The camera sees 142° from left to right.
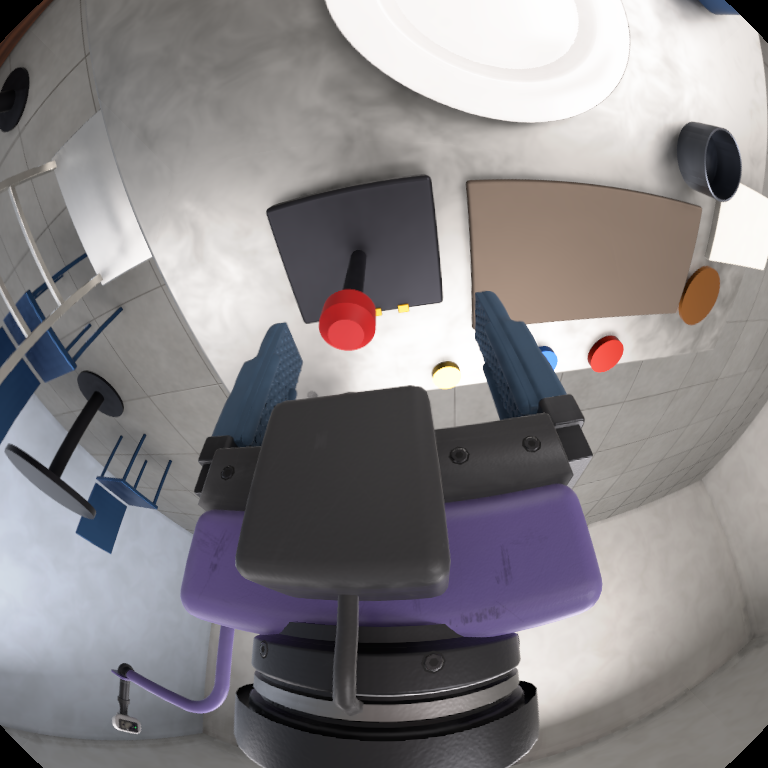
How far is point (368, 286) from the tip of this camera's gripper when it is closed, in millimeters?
172

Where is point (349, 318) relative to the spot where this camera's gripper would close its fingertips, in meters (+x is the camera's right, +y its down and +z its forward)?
(-0.019, -0.010, 0.021)

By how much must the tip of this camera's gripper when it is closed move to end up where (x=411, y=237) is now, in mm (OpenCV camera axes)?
(27, -112, 118)

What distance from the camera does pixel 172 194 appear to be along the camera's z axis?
237mm

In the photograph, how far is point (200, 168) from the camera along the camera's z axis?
0.736 ft

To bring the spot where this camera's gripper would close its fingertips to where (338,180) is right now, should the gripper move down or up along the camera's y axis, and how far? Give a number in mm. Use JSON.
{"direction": "up", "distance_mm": 167}

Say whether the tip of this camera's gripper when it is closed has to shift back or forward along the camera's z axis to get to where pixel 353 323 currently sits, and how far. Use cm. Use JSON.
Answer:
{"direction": "forward", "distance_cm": 2.3}

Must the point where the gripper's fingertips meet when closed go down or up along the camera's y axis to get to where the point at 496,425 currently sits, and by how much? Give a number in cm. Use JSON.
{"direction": "down", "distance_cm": 3.9}

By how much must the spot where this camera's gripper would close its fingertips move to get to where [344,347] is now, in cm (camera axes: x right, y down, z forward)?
(-2.4, 0.6, 3.5)

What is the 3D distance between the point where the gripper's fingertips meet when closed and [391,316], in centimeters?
21.2

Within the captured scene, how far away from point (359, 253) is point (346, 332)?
126mm

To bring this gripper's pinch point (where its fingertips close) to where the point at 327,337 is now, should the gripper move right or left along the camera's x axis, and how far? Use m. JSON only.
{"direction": "left", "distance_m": 0.034}

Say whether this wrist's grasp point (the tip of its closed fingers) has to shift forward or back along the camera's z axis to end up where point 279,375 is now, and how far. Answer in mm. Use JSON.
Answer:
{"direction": "back", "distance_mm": 20}

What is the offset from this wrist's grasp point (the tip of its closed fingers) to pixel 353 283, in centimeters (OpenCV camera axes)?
(-2.2, -4.6, 6.5)

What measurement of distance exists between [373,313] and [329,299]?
30 millimetres

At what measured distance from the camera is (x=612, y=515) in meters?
3.34

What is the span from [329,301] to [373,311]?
0.093 feet

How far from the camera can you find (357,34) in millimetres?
137

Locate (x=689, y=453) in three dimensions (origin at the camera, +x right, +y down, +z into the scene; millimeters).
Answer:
(3629, 826, 2326)

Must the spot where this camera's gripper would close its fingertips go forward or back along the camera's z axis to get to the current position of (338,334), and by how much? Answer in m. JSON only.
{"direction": "forward", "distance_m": 0.028}
